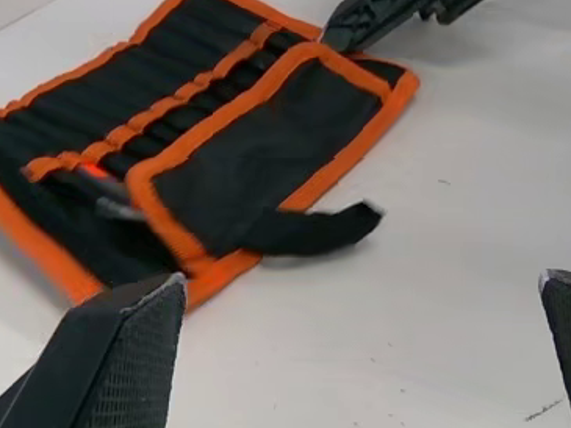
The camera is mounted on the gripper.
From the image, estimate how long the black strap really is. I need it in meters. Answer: About 0.051 m
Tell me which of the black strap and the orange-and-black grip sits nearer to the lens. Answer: The black strap
